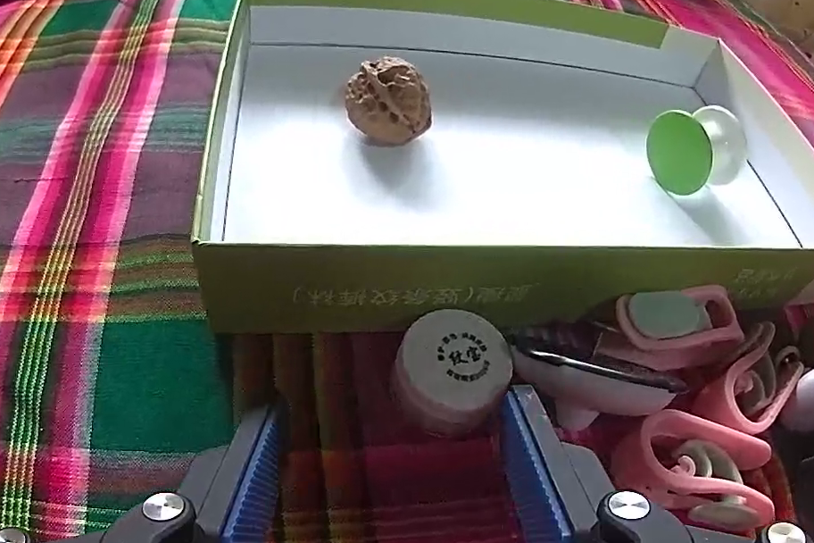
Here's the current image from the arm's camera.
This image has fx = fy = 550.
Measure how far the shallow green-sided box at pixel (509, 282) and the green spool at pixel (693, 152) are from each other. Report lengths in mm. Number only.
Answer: 112
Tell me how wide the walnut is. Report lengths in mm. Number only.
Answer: 28
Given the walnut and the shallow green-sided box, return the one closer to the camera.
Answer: shallow green-sided box
